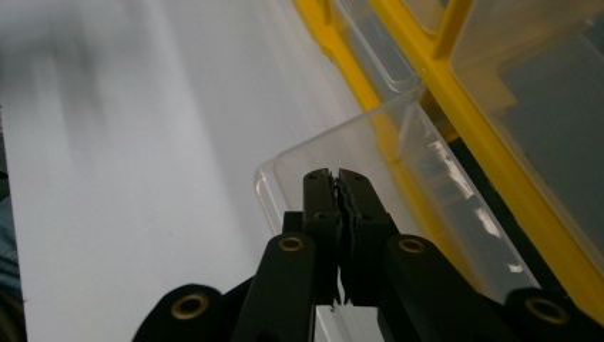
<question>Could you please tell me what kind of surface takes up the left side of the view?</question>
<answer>A plain white, flat surface.</answer>
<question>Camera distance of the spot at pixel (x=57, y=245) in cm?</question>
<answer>Around 26 cm</answer>
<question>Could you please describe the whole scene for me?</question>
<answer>A black gripper with brass-coloured round fittings reaches in from the bottom edge, over a clear plastic container. Yellow framing with more clear plastic parts runs along the right, and a plain white surface fills much of the left. The picture is rather dim, with a blurry grey patch at the upper left.</answer>
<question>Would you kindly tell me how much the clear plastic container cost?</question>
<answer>I'm sorry, but I can't tell its price from a photo.</answer>
